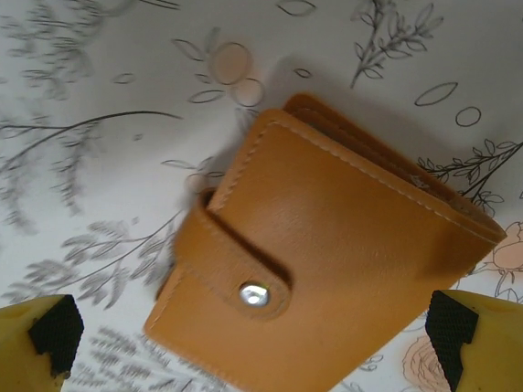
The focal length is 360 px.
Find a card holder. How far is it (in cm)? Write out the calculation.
Pixel: (330, 292)
Edges: (200, 195), (401, 330)
Apparent size = sqrt((401 - 200)^2 + (330 - 195)^2) = 242 px
Real size: about 7.8 cm
Depth = focal length * real size / apparent size = 360 * 7.8 / 242 = 11.6 cm
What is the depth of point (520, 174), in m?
0.102
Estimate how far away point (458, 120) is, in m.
0.099
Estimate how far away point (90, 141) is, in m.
0.126
